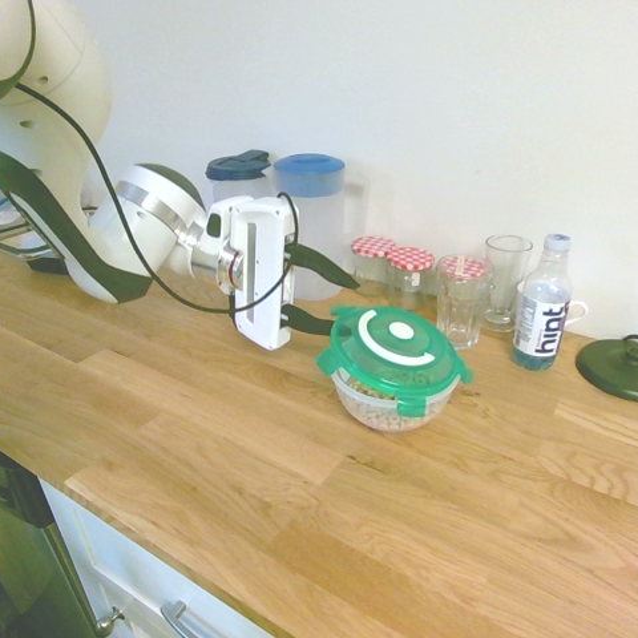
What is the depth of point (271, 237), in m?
0.63
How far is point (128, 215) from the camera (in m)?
0.60
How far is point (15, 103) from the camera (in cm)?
39.5
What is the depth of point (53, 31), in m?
0.38
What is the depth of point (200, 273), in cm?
68.1
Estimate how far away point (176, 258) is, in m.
0.70
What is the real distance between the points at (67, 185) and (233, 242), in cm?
21.3
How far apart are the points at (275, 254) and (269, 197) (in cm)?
7.2
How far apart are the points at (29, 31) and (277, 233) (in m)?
0.31
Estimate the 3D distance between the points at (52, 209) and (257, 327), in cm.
29.4
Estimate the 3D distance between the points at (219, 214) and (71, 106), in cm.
23.1
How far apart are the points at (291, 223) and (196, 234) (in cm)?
13.7
